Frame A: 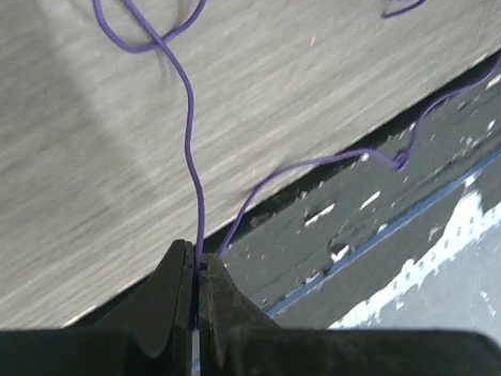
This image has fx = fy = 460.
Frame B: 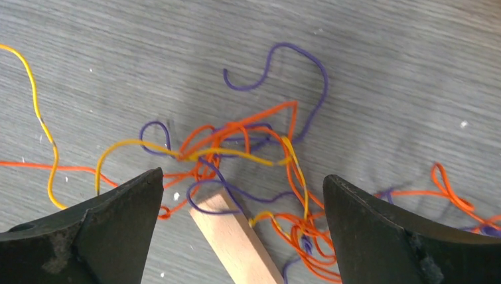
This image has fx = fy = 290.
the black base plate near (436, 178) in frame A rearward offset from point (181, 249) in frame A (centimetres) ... 14
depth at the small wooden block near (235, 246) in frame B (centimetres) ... 17
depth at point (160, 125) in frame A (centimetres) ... 17
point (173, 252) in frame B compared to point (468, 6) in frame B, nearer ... point (468, 6) in frame B
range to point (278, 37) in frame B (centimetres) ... 16
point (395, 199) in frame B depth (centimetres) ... 17
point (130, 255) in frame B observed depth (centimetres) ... 11
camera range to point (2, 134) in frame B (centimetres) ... 20
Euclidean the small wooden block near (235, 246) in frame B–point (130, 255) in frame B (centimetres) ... 8
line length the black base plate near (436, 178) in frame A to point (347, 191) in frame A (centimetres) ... 7
